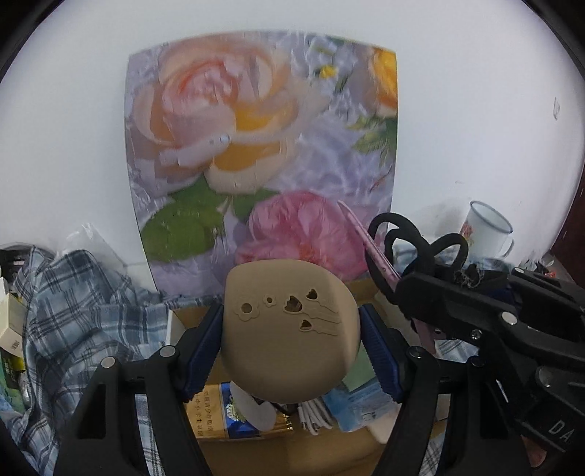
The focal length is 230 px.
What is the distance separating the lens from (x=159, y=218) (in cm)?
20.7

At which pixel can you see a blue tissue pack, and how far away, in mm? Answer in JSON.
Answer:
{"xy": [355, 406], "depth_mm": 135}

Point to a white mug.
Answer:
(486, 231)

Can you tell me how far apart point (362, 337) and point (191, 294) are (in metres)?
0.22

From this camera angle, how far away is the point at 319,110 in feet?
0.63

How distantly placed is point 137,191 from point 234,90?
142 millimetres

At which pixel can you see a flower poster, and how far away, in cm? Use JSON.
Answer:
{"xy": [263, 147], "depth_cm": 19.9}

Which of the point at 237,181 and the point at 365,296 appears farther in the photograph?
the point at 365,296

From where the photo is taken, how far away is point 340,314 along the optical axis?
106 millimetres

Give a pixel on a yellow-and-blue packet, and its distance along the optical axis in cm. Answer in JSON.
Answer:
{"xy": [216, 414], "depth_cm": 13.5}

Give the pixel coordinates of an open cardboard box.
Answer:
(278, 454)

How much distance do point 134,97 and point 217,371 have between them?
28.5 cm

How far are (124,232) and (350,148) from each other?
311 mm

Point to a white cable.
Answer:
(314, 421)

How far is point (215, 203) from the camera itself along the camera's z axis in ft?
0.70

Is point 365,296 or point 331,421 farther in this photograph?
point 365,296

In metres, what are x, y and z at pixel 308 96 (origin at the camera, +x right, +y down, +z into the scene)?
(0.015, -0.146, 0.183)

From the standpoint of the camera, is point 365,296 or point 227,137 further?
point 365,296

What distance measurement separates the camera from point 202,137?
0.18m

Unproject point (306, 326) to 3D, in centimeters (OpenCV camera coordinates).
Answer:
(0.7, 3.7, 10.0)

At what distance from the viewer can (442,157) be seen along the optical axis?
0.991ft

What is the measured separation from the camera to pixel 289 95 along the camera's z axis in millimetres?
180

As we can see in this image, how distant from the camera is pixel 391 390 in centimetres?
6.3
